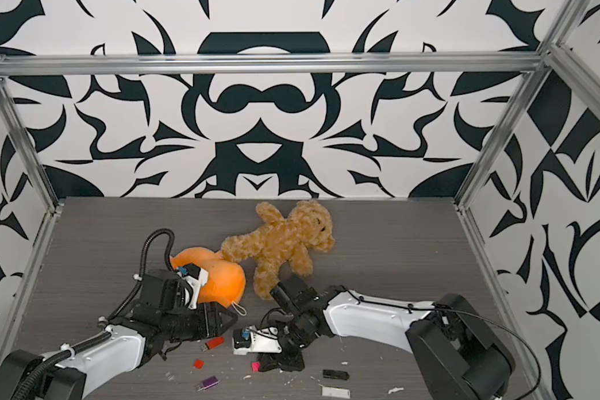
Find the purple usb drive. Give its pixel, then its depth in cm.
(209, 384), 89.8 cm
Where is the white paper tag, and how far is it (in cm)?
(337, 393), 88.4 cm
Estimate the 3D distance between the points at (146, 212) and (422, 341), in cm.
87.6
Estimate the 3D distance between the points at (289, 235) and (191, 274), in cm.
31.8
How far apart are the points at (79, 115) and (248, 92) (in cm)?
41.2
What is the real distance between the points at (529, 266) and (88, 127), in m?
1.099
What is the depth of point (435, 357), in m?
0.508
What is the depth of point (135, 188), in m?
1.235
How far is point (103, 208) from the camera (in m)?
1.247
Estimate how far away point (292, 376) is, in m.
0.911
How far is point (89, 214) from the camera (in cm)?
121.6
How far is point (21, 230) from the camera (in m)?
1.128
